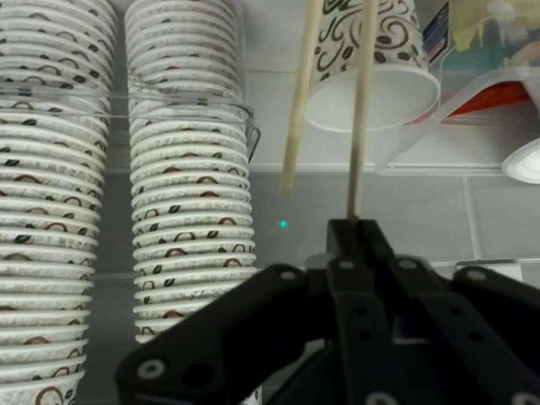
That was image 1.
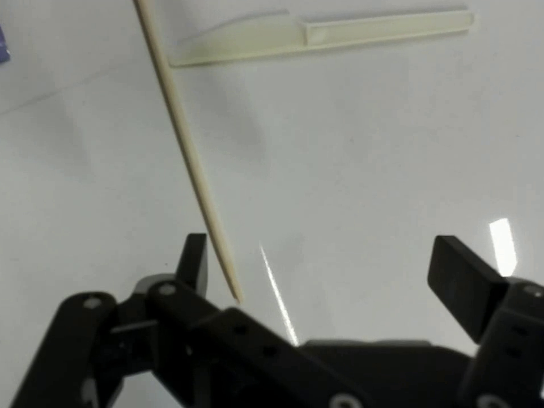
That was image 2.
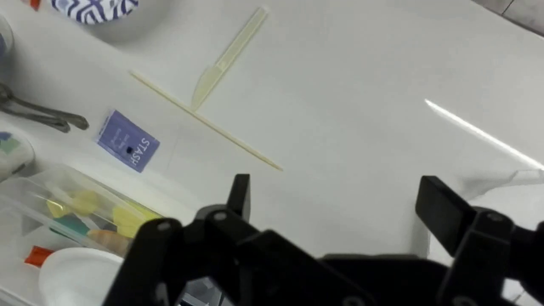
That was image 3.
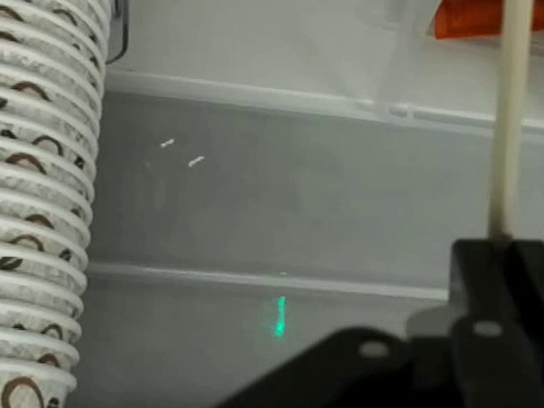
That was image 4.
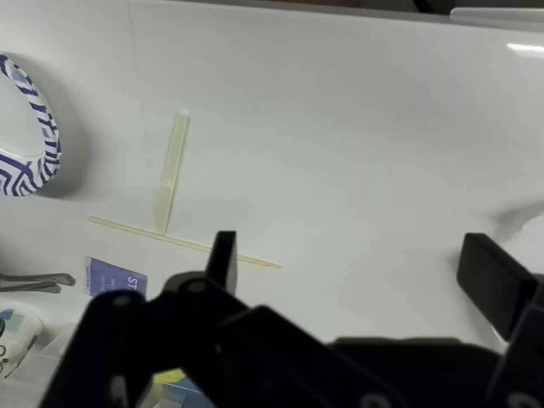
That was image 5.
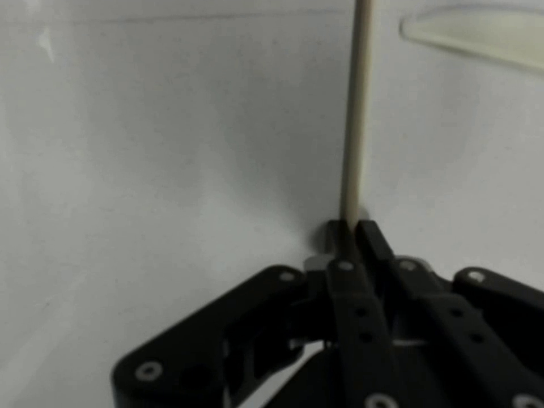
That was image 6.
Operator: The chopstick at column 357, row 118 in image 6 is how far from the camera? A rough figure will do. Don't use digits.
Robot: six inches
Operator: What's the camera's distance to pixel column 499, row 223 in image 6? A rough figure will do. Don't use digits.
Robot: seven inches
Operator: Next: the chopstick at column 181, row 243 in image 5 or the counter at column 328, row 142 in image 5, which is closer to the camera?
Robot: the counter
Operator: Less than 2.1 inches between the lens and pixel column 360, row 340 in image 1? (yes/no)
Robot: no
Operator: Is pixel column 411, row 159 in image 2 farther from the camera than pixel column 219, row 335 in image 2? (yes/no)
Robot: yes
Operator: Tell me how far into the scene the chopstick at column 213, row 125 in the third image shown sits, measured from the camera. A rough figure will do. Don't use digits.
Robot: fifteen inches
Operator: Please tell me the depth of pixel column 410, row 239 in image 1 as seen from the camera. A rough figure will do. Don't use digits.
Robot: seventeen inches
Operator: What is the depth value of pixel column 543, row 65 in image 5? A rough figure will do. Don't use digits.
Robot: eleven inches
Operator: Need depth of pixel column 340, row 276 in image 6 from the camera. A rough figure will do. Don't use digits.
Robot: five inches
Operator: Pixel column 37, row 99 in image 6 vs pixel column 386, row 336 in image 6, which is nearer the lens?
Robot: pixel column 386, row 336 in image 6
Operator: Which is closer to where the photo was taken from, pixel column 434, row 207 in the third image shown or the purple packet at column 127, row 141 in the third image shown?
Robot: pixel column 434, row 207 in the third image shown
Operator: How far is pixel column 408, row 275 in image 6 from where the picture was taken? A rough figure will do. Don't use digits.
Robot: five inches
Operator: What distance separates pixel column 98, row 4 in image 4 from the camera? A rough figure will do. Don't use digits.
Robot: thirteen inches
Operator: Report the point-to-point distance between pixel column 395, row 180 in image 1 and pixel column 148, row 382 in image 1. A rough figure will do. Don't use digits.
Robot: fifteen inches
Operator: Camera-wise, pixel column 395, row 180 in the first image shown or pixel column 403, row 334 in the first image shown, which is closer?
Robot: pixel column 403, row 334 in the first image shown
